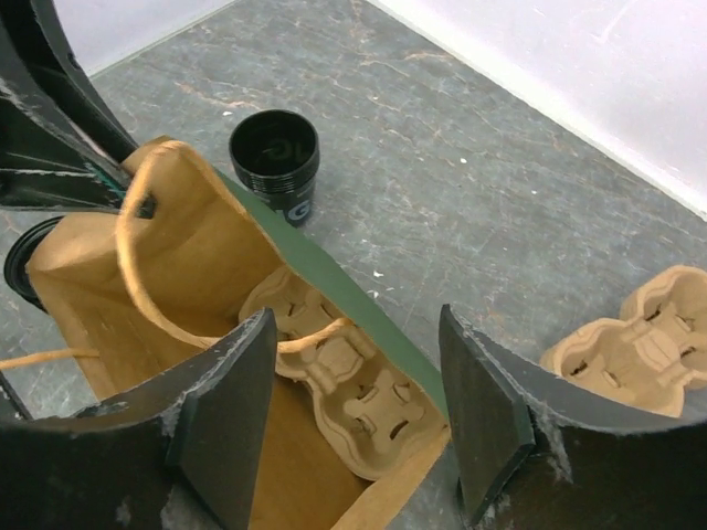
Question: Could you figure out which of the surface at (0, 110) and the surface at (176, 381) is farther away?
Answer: the surface at (0, 110)

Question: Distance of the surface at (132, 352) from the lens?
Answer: 0.274 meters

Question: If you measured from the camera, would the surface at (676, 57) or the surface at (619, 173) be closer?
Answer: the surface at (676, 57)

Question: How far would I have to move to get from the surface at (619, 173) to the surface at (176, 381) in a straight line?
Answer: 0.665 meters

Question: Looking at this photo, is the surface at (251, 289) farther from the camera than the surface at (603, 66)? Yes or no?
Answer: no

